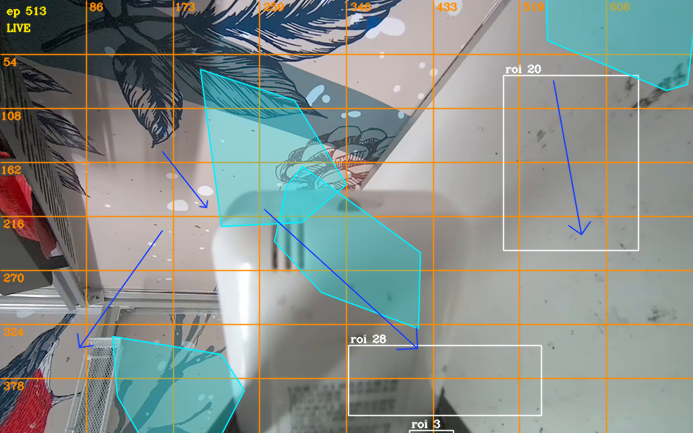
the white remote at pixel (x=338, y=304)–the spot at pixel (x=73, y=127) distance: 45.7 centimeters
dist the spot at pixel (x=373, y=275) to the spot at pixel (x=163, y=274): 73.6 centimeters
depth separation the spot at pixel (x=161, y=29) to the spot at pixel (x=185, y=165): 13.7 centimeters
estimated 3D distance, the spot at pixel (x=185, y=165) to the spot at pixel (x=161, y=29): 17.7 centimeters
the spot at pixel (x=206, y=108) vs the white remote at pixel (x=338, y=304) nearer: The white remote at pixel (x=338, y=304)
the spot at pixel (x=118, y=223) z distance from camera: 51.1 centimeters
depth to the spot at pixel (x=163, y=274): 66.2 centimeters
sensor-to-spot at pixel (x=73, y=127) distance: 36.2 centimeters
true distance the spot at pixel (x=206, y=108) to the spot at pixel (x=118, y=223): 29.4 centimeters
